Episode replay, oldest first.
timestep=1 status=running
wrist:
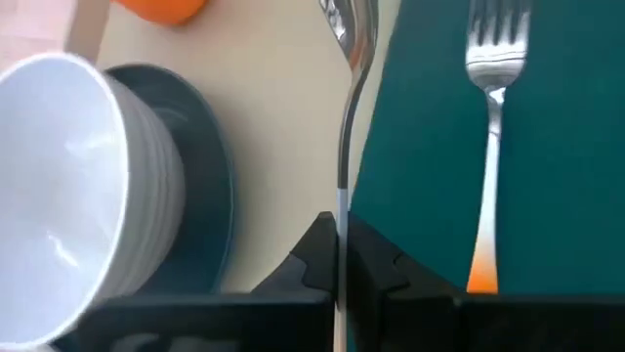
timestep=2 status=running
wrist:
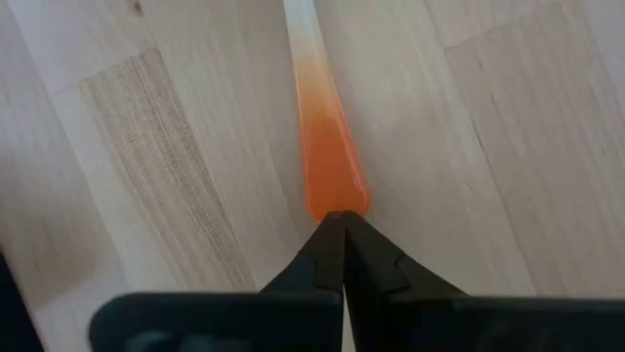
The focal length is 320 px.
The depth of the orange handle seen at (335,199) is 9.8 cm.
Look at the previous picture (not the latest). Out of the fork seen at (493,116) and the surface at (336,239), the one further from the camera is the fork seen at (493,116).
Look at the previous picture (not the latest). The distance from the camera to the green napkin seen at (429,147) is 15.3 cm.
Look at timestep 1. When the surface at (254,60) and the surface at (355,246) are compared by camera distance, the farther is the surface at (254,60).
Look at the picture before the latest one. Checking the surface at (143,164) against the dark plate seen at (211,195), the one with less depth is the surface at (143,164).
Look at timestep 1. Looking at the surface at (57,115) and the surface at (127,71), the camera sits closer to the surface at (57,115).
